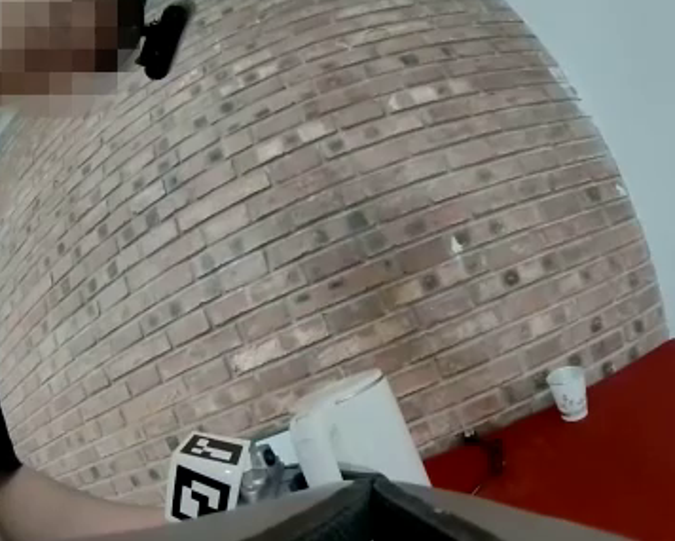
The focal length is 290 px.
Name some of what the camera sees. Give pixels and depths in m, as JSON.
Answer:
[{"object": "small paper cup", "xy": [571, 393], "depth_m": 0.377}, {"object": "kettle", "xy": [353, 424], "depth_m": 0.268}]

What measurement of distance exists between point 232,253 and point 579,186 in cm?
81.3

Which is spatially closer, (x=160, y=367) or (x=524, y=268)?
(x=524, y=268)

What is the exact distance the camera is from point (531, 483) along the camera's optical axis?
0.925 ft

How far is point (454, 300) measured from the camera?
0.555 meters

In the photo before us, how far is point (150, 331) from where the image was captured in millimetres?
630

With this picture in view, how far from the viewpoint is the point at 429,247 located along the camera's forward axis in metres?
0.579

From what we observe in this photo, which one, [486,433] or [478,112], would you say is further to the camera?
[478,112]

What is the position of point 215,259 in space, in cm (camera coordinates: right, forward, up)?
(-27.0, 63.3, 3.2)

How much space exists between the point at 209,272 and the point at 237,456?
486 mm

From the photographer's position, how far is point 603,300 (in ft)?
1.665

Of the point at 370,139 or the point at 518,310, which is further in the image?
the point at 370,139

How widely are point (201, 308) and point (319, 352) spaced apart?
0.284 meters

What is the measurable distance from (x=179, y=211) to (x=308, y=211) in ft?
1.031

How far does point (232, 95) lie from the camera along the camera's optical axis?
2.287 feet

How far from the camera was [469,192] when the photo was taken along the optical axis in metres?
0.587

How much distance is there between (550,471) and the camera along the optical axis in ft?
0.933

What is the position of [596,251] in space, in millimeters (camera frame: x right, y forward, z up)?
(595, 528, 79)
